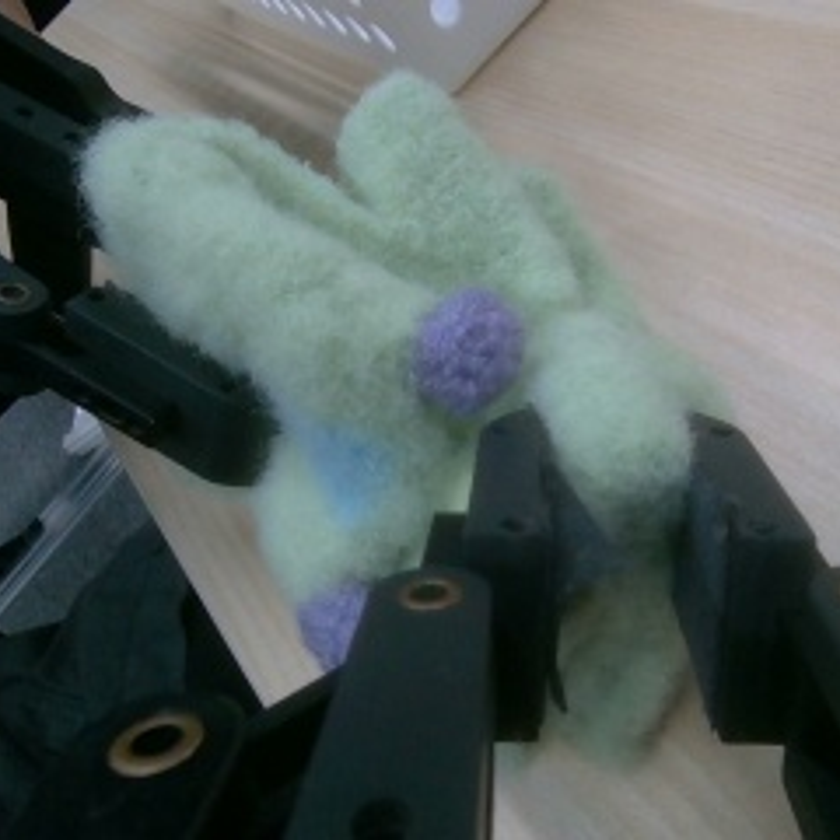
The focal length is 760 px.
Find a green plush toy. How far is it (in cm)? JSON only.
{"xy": [397, 288], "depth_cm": 9.4}
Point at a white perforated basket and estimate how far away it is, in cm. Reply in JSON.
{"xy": [414, 33], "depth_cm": 20.1}
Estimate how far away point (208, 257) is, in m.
0.11
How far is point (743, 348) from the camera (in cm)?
14.1
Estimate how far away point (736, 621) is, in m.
0.07
